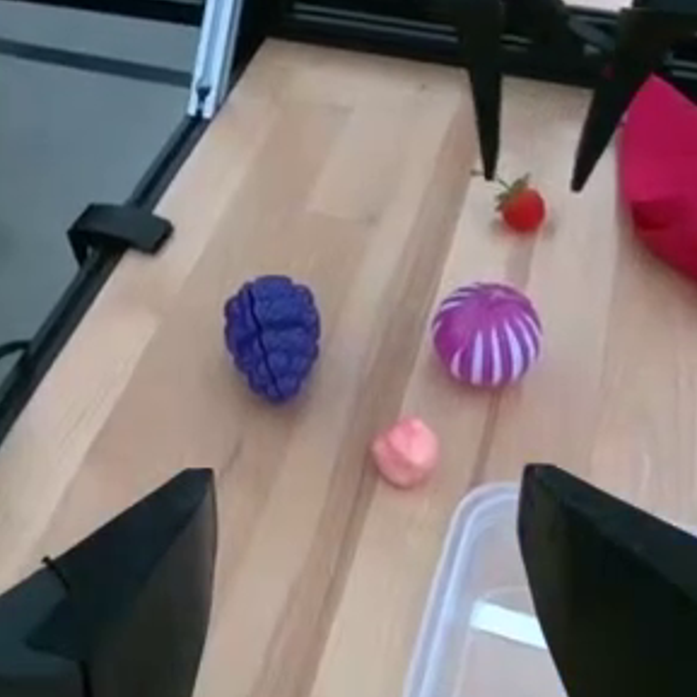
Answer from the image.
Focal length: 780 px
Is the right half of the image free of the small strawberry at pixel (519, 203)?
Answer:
No.
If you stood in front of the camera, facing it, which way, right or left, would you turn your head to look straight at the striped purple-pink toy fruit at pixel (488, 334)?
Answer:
Left.
